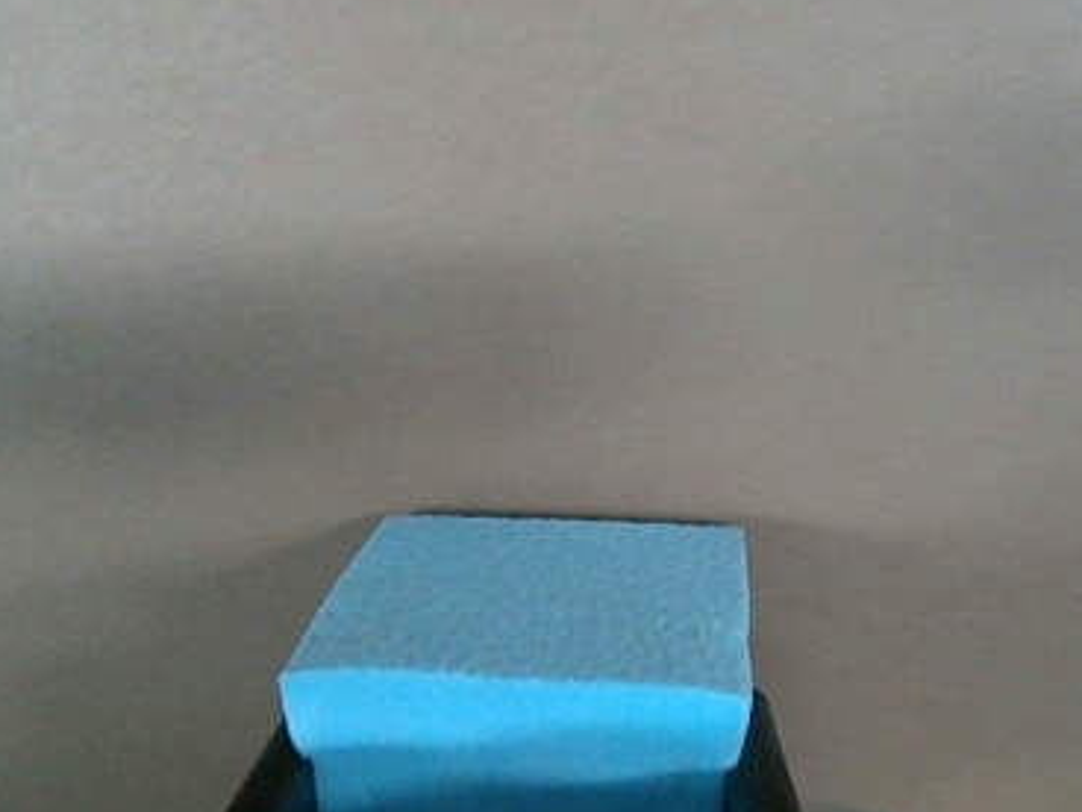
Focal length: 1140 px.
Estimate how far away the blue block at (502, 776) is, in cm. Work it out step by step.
Actual span ≈ 4.9 cm
Edge pixels: (319, 776), (721, 776)
Apparent span = 721 − 319 = 402 px
Distance = focal length × actual span / apparent span = 1140 × 4.9 / 402 = 13.9 cm
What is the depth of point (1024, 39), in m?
0.175
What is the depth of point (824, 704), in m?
0.197
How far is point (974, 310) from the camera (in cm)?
18.3
